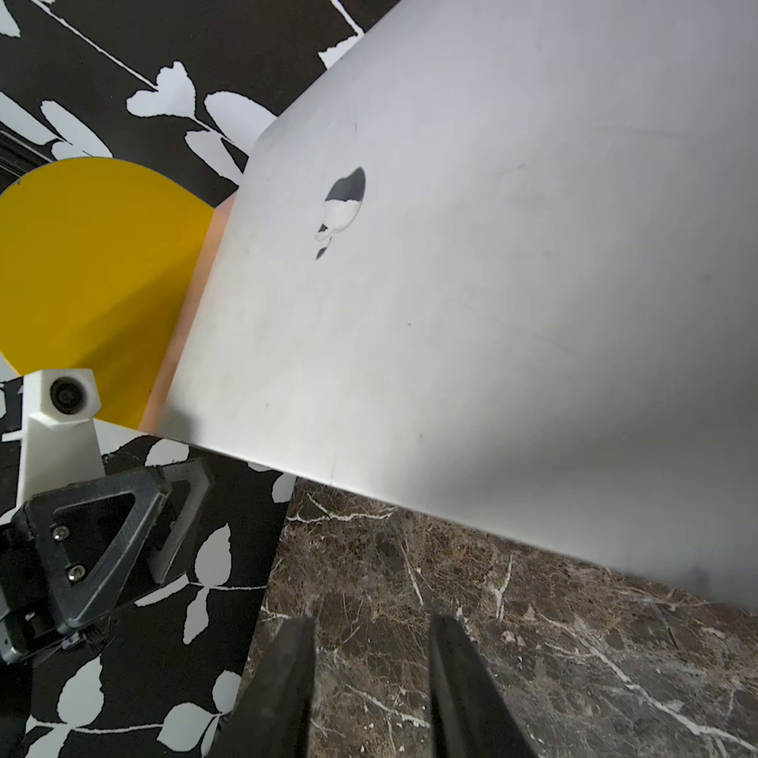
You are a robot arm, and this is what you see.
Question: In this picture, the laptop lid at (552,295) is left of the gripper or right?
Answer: The answer is right.

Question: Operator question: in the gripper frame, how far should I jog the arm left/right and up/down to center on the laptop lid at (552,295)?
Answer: You'd move 1.7 inches right and 2.4 inches up.

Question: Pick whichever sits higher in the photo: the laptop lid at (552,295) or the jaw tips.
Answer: In the photo, the laptop lid at (552,295) appears higher than the jaw tips.

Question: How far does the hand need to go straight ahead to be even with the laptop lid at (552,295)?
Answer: 1.5 inches.

